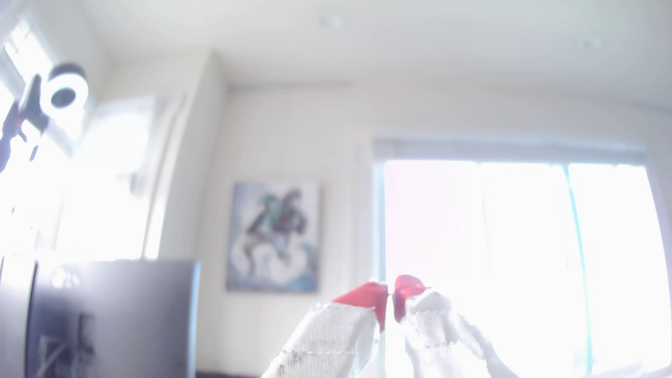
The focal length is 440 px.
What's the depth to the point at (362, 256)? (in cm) 155.1 cm.
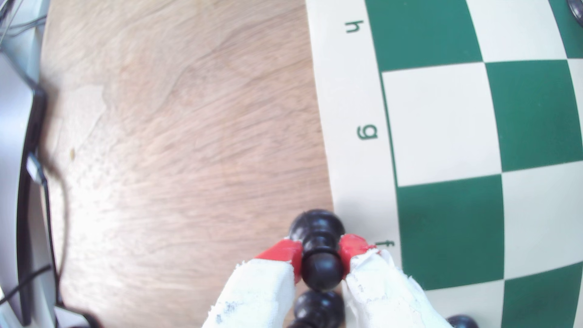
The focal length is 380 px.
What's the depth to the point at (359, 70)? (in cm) 12.2 cm.
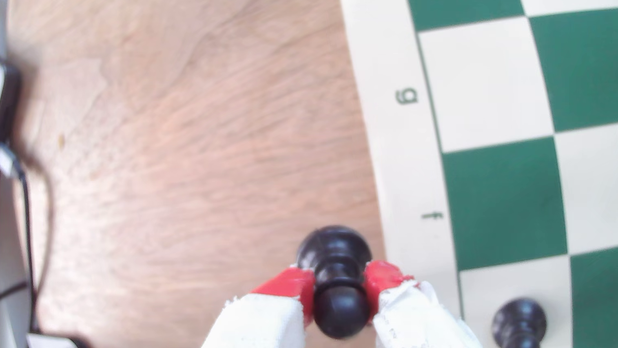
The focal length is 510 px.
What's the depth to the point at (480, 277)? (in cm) 14.7 cm.
